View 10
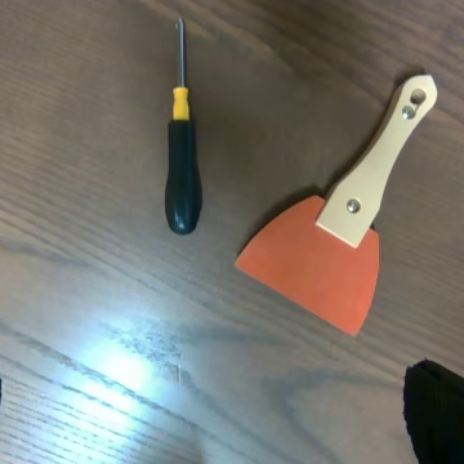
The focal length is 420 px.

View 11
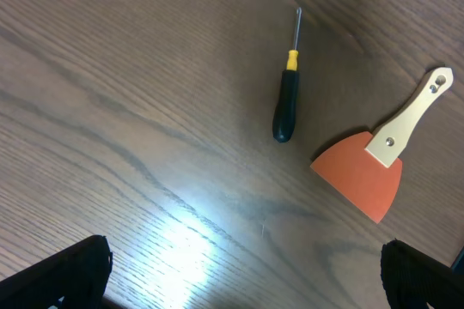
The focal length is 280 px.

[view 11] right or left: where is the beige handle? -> right
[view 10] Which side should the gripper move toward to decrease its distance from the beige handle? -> right
